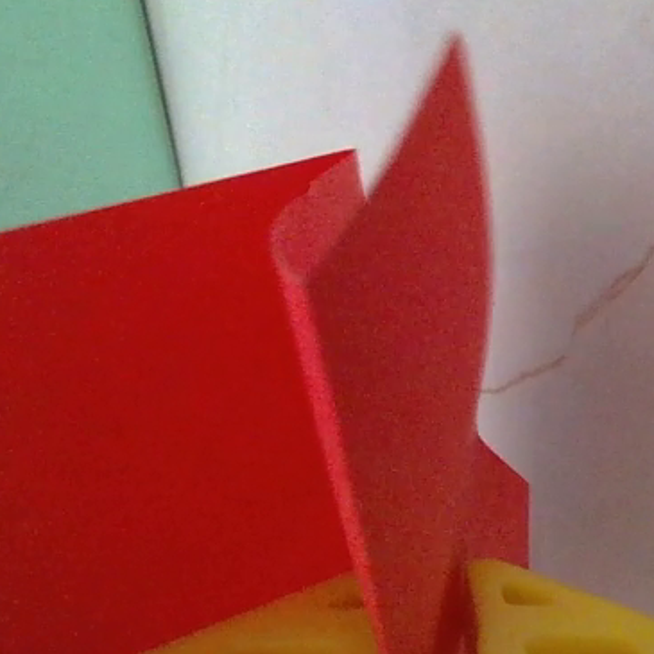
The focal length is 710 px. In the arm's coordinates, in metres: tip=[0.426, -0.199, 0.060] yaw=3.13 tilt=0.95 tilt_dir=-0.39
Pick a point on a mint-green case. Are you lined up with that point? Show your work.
Mint-green case: pixel (11, 67)
Spot straight below the gripper: (625, 518)
Offset right in the picture ≈ -0.220 m
Offset up in the picture ≈ 0.108 m
Picture right, in the arm's axes = (cos(yaw), sin(yaw)) = (cos(3.13), sin(3.13)) = (-1.000, 0.012)
Picture up, in the arm's axes = (-sin(yaw), cos(yaw)) = (-0.012, -1.000)
Move = offset right × picture right + offset up × picture up = -0.220 × (-1.000, 0.012) + 0.108 × (-0.012, -1.000) = (0.219, -0.111) m
New position = tip + move = (0.426, -0.199) + (0.219, -0.111) = (0.645, -0.310) m
Length of the move = √(0.219² + (-0.111)²) = 0.246 m
Lined up (within 0.02 m)? 0.246 ≥ 0.02, so no
